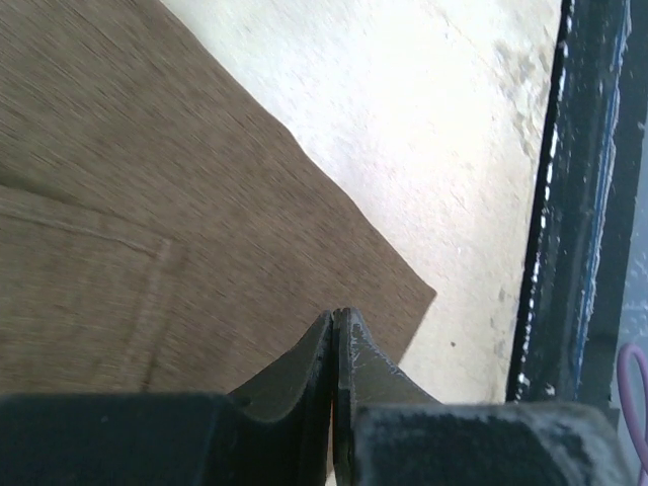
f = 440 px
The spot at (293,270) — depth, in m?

0.200

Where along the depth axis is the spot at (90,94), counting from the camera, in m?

0.162

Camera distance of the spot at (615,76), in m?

0.321

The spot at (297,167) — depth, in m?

0.200

